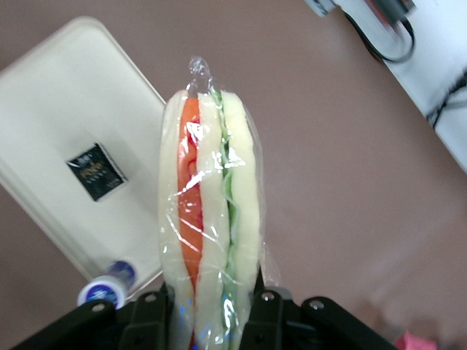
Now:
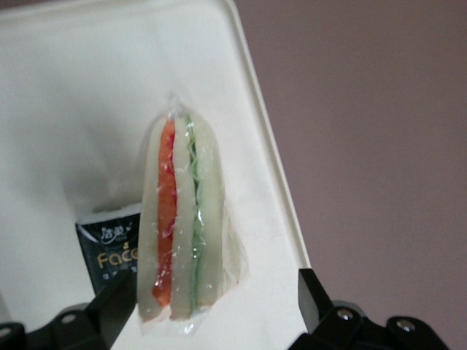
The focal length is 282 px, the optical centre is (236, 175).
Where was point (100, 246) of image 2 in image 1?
[80, 168]
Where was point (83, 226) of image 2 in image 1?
[69, 161]
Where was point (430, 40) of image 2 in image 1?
out of view
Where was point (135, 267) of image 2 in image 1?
[103, 173]
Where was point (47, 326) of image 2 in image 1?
on the gripper
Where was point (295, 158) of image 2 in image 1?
[173, 91]
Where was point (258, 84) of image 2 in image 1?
[135, 59]
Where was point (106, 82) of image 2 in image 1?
[56, 91]
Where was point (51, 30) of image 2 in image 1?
[22, 76]
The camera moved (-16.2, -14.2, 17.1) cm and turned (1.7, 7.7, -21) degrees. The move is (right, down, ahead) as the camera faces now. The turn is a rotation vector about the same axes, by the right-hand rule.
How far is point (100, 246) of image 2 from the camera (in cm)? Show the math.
Match in image 1: (80, 168)
Lens distortion: small
With the camera's turn undone = (80, 168) rotated by (-1.7, -7.7, 21) degrees = (41, 109)
Parallax in y = 109 - 246 = -137 px
Pixels from centre = 109 - 175 = -66 px
Depth = (focal length · move down - pixels from centre · move ahead) / parallax = (282 · (-14.2) - (-66) · 17.1) / (-137) = (-4004.4 - (-1128.6)) / (-137) = -2875.8 / (-137) = 21.0 cm
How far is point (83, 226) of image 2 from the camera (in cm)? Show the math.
Match in image 1: (69, 161)
Lens distortion: small
With the camera's turn undone = (69, 161) rotated by (-1.7, -7.7, 21) degrees = (32, 97)
Parallax in y = 97 - 226 = -129 px
Pixels from centre = 97 - 175 = -78 px
Depth = (focal length · move down - pixels from centre · move ahead) / parallax = (282 · (-14.2) - (-78) · 17.1) / (-129) = (-4004.4 - (-1333.8)) / (-129) = -2670.6 / (-129) = 20.7 cm
